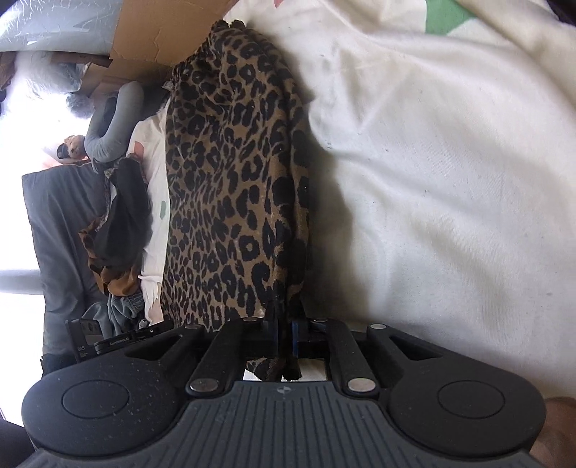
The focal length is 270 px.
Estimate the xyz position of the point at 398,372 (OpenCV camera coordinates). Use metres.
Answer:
(0.031, 0.035, 0.063)

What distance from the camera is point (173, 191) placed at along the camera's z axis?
14.03 inches

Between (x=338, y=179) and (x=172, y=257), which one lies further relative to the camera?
(x=172, y=257)

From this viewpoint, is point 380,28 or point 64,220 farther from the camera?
point 64,220

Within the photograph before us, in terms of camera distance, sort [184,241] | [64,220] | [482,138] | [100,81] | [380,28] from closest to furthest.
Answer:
[482,138]
[380,28]
[184,241]
[100,81]
[64,220]

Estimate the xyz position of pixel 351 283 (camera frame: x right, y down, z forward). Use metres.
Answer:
(0.036, 0.021, 0.141)

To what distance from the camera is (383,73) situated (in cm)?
12.2

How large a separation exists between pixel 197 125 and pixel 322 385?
334 mm

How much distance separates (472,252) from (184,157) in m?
0.335

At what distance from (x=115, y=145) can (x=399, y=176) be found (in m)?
0.812

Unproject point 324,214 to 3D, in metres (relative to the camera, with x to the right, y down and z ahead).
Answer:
(0.023, -0.018, 0.158)

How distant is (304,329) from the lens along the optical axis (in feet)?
0.332

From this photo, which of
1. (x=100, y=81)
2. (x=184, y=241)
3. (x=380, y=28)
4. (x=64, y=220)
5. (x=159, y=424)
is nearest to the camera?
(x=159, y=424)

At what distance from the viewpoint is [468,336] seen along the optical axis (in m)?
0.085

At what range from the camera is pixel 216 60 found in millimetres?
260

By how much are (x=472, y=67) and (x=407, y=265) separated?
0.309ft

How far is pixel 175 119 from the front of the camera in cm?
31.1

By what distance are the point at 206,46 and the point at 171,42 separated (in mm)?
370

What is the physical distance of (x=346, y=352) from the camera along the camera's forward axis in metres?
0.074

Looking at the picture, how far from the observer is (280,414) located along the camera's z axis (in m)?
0.049

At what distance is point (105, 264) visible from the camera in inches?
24.00

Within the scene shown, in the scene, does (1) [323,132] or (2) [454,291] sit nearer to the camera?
(2) [454,291]

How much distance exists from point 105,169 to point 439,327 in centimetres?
94.2
